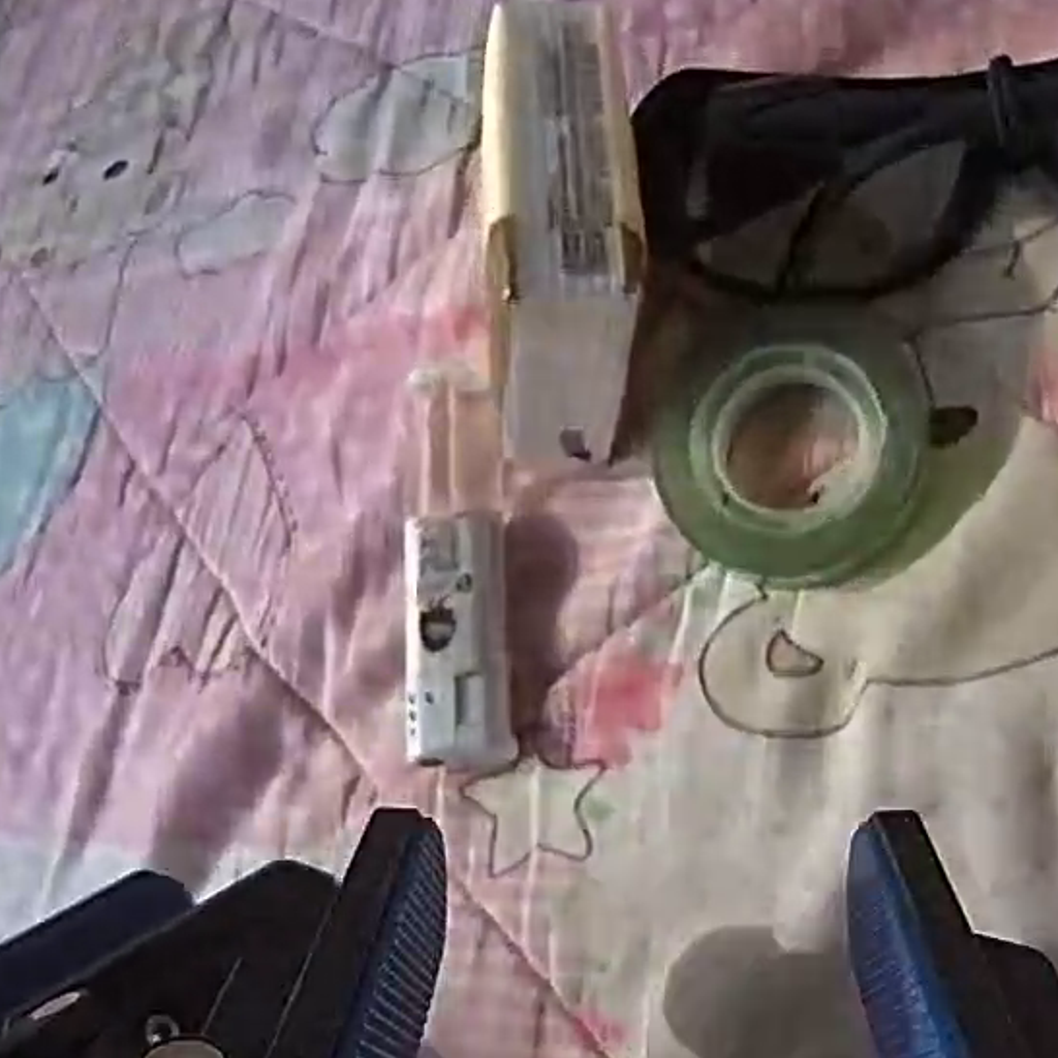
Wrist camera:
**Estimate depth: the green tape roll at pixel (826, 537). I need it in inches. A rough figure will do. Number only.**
8

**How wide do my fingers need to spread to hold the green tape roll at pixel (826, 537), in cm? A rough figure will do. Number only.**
5

